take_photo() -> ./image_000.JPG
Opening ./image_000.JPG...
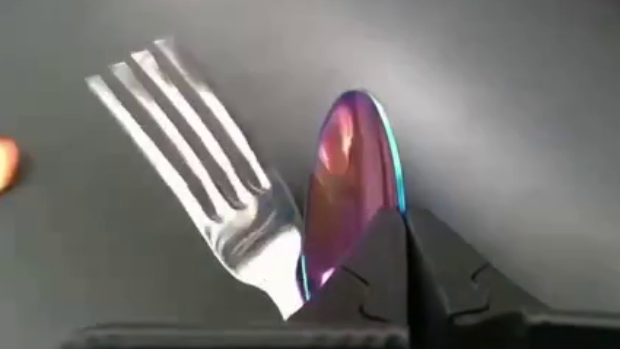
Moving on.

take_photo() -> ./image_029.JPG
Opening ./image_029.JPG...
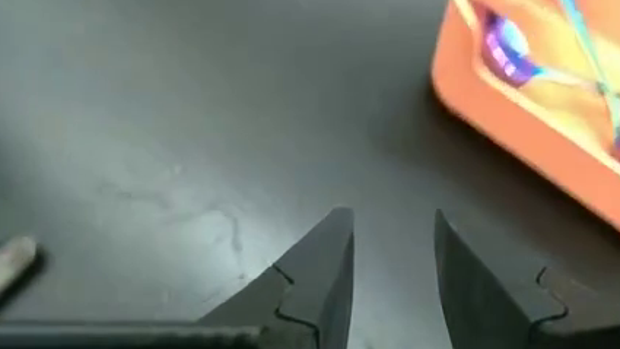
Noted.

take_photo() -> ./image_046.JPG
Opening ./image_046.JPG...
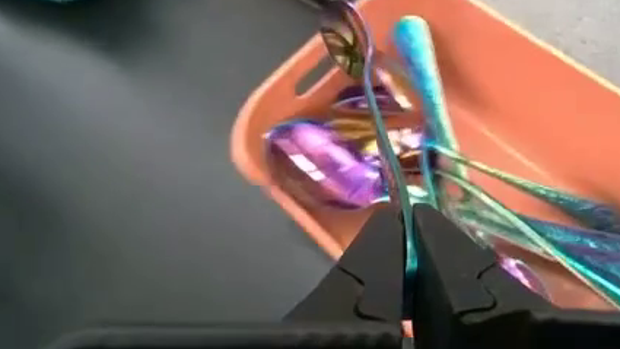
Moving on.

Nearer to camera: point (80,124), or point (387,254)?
That's point (387,254).
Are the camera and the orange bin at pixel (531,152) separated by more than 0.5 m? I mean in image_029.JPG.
No.
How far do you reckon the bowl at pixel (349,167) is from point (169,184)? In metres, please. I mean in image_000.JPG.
I get 0.069 m.
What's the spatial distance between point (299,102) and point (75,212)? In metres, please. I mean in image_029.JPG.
About 0.125 m, straight-line.
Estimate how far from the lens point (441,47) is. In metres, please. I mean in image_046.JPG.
It's roughly 0.271 m from the lens.
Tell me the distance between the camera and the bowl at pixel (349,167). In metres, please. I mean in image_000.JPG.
Its depth is about 0.126 m.
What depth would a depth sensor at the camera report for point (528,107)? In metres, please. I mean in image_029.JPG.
The depth is 0.216 m.
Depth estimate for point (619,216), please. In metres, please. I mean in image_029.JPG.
That's 0.228 m.
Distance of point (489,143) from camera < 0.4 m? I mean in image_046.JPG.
Yes.
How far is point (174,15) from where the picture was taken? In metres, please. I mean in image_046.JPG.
It's about 0.397 m away.
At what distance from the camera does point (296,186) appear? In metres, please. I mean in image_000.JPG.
I'd estimate 0.153 m.
